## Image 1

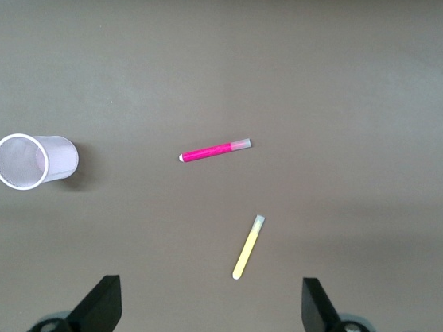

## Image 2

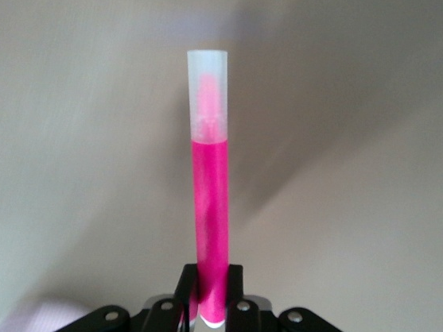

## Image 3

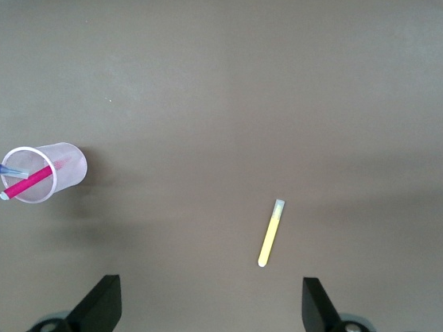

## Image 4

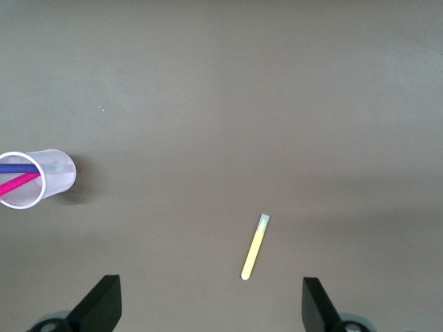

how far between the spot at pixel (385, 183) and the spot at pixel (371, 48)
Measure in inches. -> ~9.5 inches
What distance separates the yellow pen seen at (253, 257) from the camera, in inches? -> ~22.9 inches
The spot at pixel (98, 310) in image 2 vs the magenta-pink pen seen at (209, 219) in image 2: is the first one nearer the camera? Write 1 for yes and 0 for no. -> 1
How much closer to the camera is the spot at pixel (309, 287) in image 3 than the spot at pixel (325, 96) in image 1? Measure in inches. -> 16.4 inches
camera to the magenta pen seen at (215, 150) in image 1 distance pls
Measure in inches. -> ~22.4 inches
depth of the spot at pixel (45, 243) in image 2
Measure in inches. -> ~8.5 inches
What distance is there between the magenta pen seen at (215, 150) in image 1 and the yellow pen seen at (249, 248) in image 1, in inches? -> ~7.8 inches
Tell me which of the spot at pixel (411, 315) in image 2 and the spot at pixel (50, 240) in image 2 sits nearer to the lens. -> the spot at pixel (50, 240) in image 2
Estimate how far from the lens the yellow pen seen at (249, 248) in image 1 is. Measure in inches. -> ~23.0 inches
